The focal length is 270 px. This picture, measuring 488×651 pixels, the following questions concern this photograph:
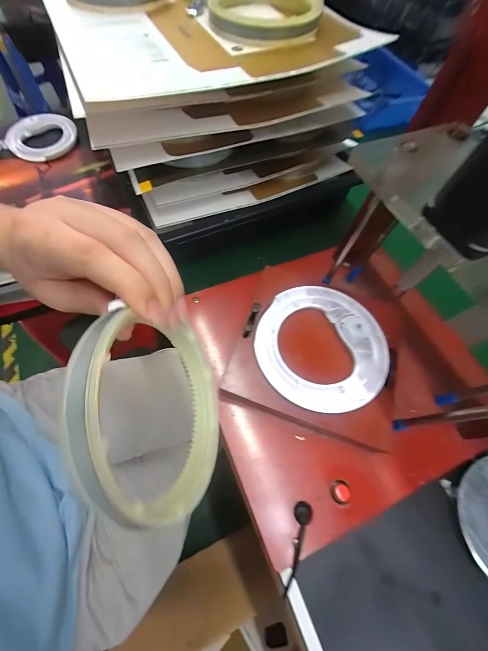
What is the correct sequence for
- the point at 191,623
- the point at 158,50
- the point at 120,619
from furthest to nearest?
the point at 191,623
the point at 120,619
the point at 158,50

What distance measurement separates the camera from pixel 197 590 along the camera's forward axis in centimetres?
61.9

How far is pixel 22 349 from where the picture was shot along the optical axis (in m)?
1.067

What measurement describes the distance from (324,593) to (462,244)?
325 millimetres

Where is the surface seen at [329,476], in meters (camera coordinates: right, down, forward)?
(0.080, 0.141, 0.266)

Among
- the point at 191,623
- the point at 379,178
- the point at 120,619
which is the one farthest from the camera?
the point at 191,623

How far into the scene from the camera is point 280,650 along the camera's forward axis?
66.2 cm

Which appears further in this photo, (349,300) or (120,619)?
(120,619)

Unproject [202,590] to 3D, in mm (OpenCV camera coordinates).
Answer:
(-94, 577, 620)

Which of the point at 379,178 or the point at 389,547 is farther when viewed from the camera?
the point at 389,547

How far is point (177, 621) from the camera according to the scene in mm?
578

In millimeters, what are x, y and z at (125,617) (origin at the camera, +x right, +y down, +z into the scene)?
(-149, 362, 350)

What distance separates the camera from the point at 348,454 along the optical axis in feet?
0.899

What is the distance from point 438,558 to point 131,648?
24.50 inches

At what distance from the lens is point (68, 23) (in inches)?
12.05

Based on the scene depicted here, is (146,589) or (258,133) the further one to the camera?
(146,589)

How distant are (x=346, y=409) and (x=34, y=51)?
0.972 m

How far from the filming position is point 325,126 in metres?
0.323

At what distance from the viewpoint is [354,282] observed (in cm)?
36.3

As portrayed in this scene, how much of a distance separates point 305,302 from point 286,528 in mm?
213

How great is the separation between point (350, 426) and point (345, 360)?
0.069m

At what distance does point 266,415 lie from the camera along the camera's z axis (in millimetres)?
279

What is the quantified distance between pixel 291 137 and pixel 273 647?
3.358 ft
